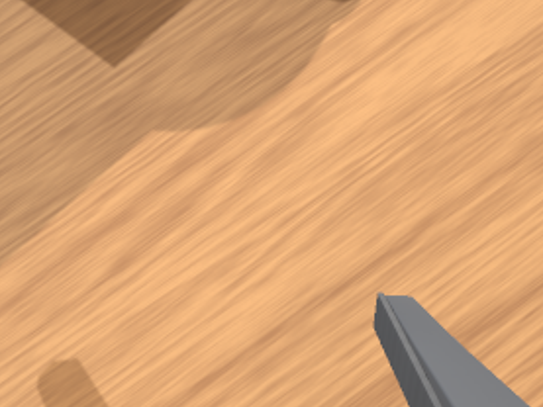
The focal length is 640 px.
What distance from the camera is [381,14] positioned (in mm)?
143

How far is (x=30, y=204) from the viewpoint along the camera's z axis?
0.134 metres

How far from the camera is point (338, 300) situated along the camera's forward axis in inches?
5.41

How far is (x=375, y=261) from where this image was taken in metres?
0.139

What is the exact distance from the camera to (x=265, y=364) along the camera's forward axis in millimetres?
135

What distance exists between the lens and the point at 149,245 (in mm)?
135

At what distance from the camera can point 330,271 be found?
0.138 m
